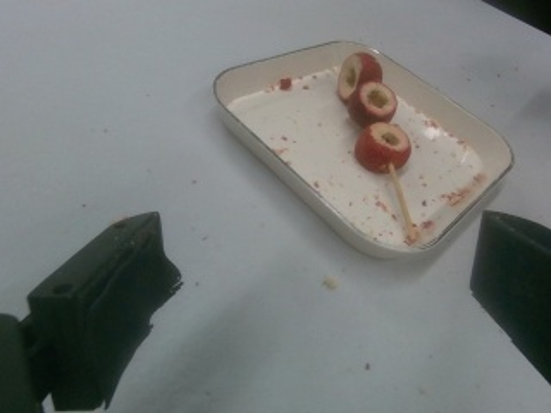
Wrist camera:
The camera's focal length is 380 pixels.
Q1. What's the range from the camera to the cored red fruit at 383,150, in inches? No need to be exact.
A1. About 8 inches.

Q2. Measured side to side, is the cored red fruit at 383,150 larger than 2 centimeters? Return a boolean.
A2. true

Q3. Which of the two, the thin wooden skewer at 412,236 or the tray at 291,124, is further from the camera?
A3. It would be the tray.

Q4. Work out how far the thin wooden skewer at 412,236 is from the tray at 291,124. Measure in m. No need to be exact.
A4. My estimate is 0.10 meters.

